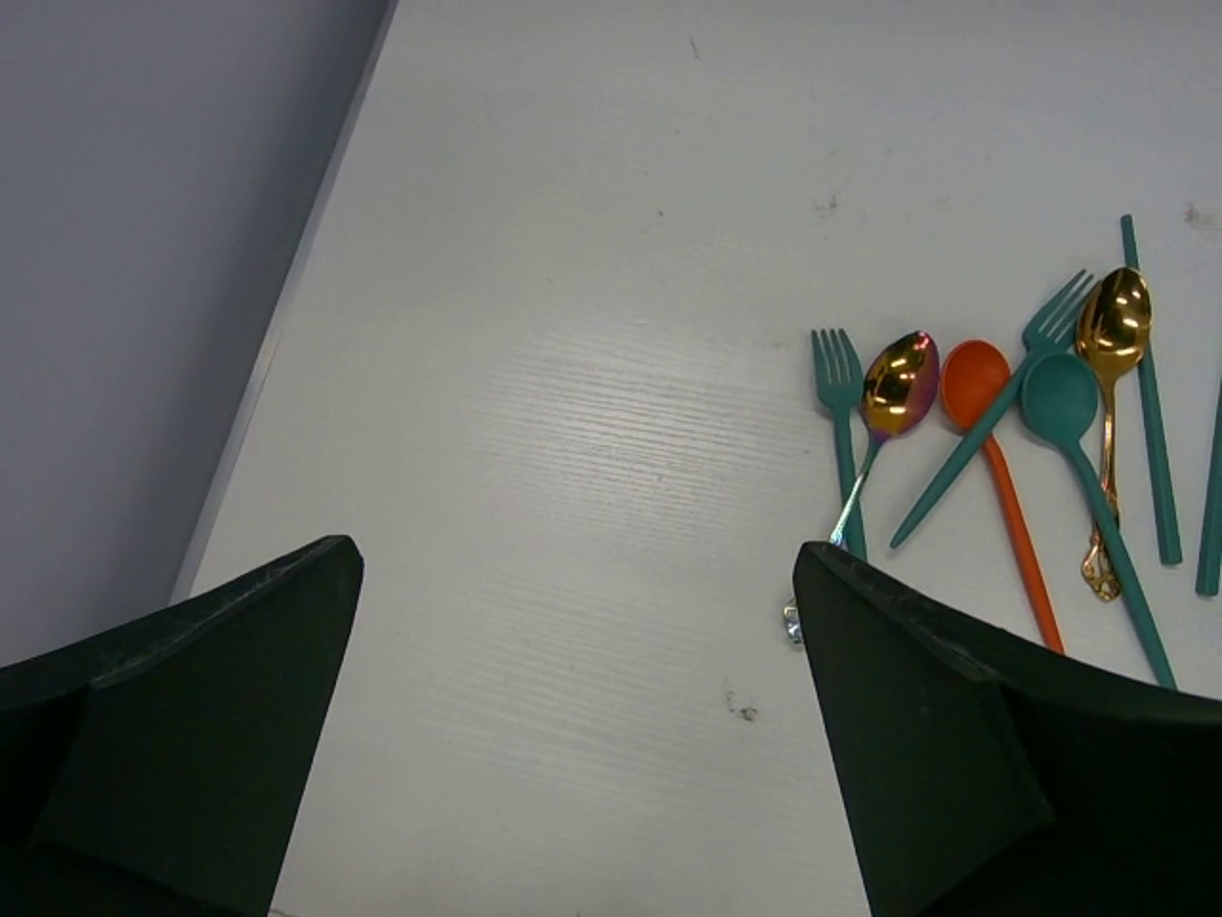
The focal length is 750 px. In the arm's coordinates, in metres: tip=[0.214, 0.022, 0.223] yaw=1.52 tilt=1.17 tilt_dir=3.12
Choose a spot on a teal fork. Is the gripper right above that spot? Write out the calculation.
Teal fork: pixel (837, 367)
Spot straight below the gripper: (622, 633)
Error right in the image ≈ 0.109 m
Error up in the image ≈ 0.131 m
Image right, in the arm's axes = (cos(yaw), sin(yaw)) = (cos(1.52), sin(1.52)) = (0.051, 0.999)
Image up, in the arm's axes = (-sin(yaw), cos(yaw)) = (-0.999, 0.051)
Move = error right × image right + error up × image up = 0.109 × (0.051, 0.999) + 0.131 × (-0.999, 0.051) = (-0.125, 0.116) m
New position = tip + move = (0.214, 0.022) + (-0.125, 0.116) = (0.089, 0.138) m
Distance to move = √((-0.125)² + 0.116²) = 0.171 m
Lined up (within 0.02 m)? 0.171 ≥ 0.02, so no
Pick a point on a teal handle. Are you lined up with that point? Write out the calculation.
Teal handle: pixel (1121, 564)
Spot straight below the gripper: (622, 633)
Error right in the image ≈ 0.233 m
Error up in the image ≈ 0.031 m
Image right, in the arm's axes = (cos(yaw), sin(yaw)) = (cos(1.52), sin(1.52)) = (0.051, 0.999)
Image up, in the arm's axes = (-sin(yaw), cos(yaw)) = (-0.999, 0.051)
Move = error right × image right + error up × image up = 0.233 × (0.051, 0.999) + 0.031 × (-0.999, 0.051) = (-0.019, 0.234) m
New position = tip + move = (0.214, 0.022) + (-0.019, 0.234) = (0.195, 0.256) m
Distance to move = √((-0.019)² + 0.234²) = 0.235 m
Lined up (within 0.02 m)? 0.235 ≥ 0.02, so no
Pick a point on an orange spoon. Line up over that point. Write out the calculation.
Orange spoon: pixel (974, 371)
Spot straight below the gripper: (622, 633)
Error right in the image ≈ 0.173 m
Error up in the image ≈ 0.124 m
Image right, in the arm's axes = (cos(yaw), sin(yaw)) = (cos(1.52), sin(1.52)) = (0.051, 0.999)
Image up, in the arm's axes = (-sin(yaw), cos(yaw)) = (-0.999, 0.051)
Move = error right × image right + error up × image up = 0.173 × (0.051, 0.999) + 0.124 × (-0.999, 0.051) = (-0.115, 0.179) m
New position = tip + move = (0.214, 0.022) + (-0.115, 0.179) = (0.099, 0.201) m
Distance to move = √((-0.115)² + 0.179²) = 0.213 m
Already lined up (within 0.02 m)? 0.213 ≥ 0.02, so no
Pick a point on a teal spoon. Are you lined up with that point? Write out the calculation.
Teal spoon: pixel (1058, 386)
Spot straight below the gripper: (622, 633)
Error right in the image ≈ 0.214 m
Error up in the image ≈ 0.116 m
Image right, in the arm's axes = (cos(yaw), sin(yaw)) = (cos(1.52), sin(1.52)) = (0.051, 0.999)
Image up, in the arm's axes = (-sin(yaw), cos(yaw)) = (-0.999, 0.051)
Move = error right × image right + error up × image up = 0.214 × (0.051, 0.999) + 0.116 × (-0.999, 0.051) = (-0.105, 0.220) m
New position = tip + move = (0.214, 0.022) + (-0.105, 0.220) = (0.109, 0.242) m
Distance to move = √((-0.105)² + 0.220²) = 0.244 m
Lined up (within 0.02 m)? 0.244 ≥ 0.02, so no
